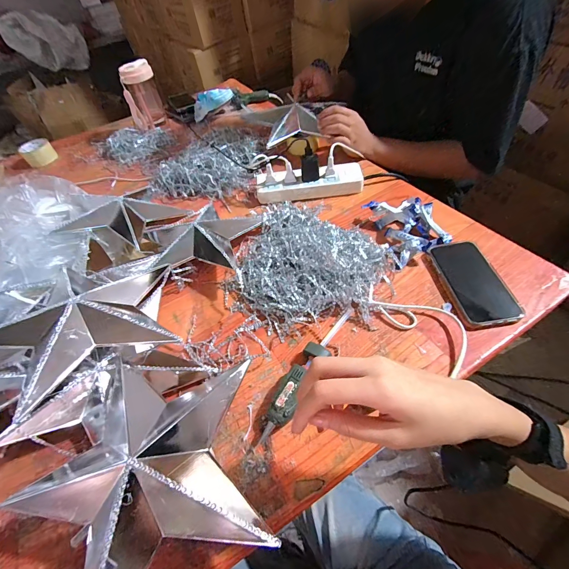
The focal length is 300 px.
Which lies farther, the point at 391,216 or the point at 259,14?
the point at 259,14

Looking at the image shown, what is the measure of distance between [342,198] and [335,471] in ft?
1.64

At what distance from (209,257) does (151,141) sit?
1.939 feet

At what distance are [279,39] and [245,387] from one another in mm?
2082

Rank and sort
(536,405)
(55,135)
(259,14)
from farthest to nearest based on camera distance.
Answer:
(55,135)
(259,14)
(536,405)

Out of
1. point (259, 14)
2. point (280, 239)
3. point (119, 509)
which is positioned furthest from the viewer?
point (259, 14)

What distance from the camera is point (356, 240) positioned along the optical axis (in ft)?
1.66

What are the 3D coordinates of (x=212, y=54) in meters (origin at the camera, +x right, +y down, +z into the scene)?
(-0.373, -1.197, 1.563)

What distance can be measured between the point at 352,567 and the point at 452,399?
393mm

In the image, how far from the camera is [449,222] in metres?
0.58

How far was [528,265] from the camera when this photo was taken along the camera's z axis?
0.48 m

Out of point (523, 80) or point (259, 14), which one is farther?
point (259, 14)

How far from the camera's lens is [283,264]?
48.4 centimetres

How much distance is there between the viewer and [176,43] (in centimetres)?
161.4

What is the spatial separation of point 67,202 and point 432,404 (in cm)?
75.1

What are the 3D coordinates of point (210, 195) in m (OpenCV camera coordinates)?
(-0.172, -0.208, 0.702)

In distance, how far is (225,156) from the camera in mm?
695

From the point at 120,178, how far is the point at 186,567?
2.726 ft

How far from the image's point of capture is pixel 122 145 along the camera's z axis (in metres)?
0.87

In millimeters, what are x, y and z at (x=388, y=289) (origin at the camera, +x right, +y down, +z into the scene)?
(163, 8, 472)

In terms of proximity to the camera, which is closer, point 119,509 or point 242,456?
point 119,509

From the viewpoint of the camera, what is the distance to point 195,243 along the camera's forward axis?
52.3cm

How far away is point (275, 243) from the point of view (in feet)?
1.70
